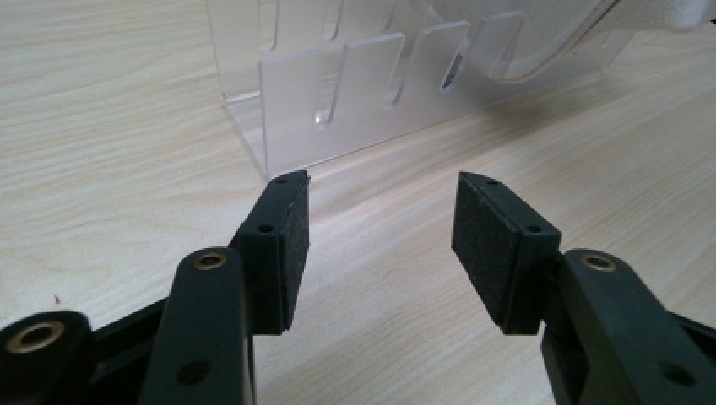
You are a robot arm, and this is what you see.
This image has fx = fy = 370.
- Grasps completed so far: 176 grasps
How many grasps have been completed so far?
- 176 grasps
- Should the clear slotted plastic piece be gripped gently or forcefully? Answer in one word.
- Gently
- Checking: how far is the surface at [656, 188] from my camera right now? A rough figure will do. Tell me briefly.
- Around 0.23m.
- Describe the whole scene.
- Two black gripper fingers reach in from the bottom of the view, held apart above a pale wood-grain surface. Beyond them stands a clear plastic piece with slots cut into its walls, and a whitish object is partly visible at the upper right.
- The rack located at [338, 93] is how far from the camera? A rough figure will do. Tell me briefly.
- 0.16m.
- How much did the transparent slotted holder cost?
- I can't tell its price from the photo.
